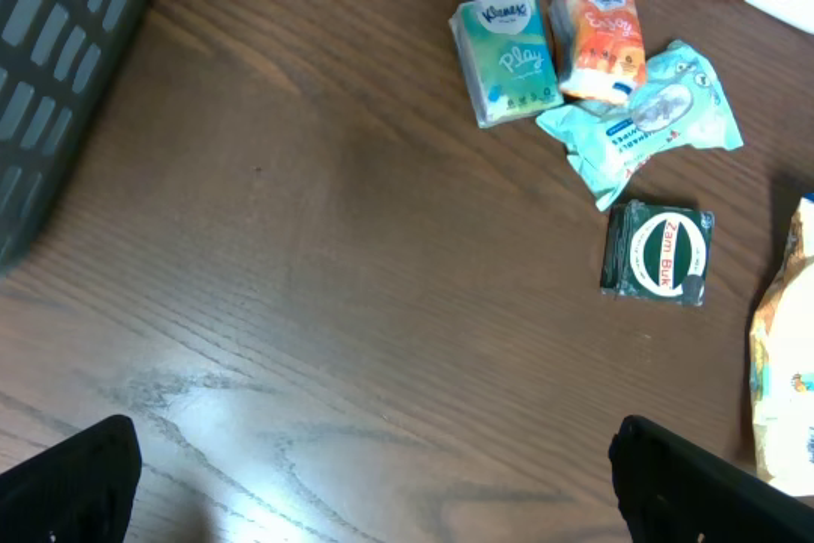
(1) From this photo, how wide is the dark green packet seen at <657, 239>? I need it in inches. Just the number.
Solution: 2.6
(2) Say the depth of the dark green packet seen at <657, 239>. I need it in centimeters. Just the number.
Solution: 32.2
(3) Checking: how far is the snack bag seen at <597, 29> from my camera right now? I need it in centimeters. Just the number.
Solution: 28.9
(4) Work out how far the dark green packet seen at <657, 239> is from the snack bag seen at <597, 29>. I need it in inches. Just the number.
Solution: 5.4
